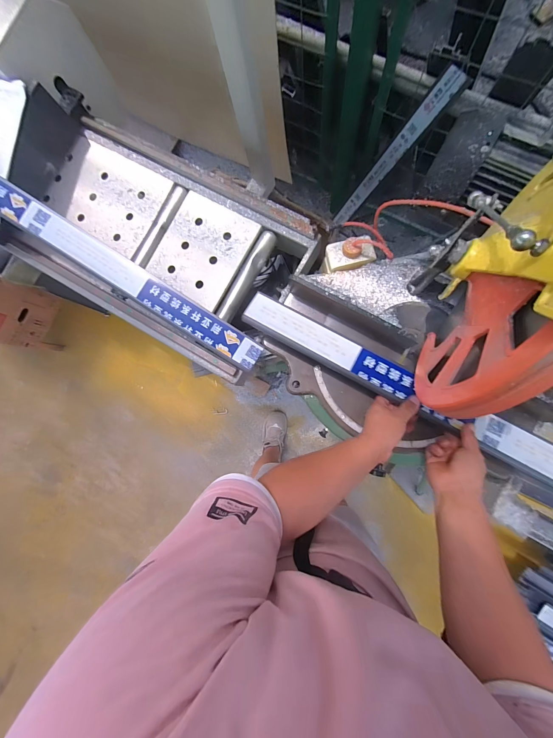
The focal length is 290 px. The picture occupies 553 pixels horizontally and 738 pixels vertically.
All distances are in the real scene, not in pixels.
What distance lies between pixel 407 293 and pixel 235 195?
44.7 centimetres

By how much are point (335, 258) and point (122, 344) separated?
1.31 m

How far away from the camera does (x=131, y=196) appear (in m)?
0.71

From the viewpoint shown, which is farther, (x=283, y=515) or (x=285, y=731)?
(x=283, y=515)

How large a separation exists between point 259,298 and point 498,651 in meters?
0.60

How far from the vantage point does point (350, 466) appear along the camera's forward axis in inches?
17.05

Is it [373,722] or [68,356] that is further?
[68,356]

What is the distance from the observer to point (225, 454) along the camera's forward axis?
55.34 inches

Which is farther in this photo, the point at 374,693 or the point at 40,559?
the point at 40,559

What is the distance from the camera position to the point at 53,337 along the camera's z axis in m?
1.44

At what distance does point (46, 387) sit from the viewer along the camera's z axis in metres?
1.51

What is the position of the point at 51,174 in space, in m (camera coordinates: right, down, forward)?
(-0.557, -0.480, 0.708)

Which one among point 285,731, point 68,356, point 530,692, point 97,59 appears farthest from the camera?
point 68,356

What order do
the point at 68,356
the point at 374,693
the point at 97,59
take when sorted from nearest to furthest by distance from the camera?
1. the point at 374,693
2. the point at 97,59
3. the point at 68,356

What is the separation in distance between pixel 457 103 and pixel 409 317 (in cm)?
65.0

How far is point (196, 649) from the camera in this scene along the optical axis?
0.15 meters

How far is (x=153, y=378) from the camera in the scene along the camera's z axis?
1511 mm

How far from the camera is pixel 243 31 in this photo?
503 millimetres

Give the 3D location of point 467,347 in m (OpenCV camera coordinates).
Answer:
(0.201, -0.023, 0.300)

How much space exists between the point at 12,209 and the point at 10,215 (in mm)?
14

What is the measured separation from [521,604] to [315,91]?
1.32 metres

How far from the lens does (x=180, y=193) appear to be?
0.69 m

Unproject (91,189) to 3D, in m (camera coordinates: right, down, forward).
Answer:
(-0.465, -0.450, 0.719)
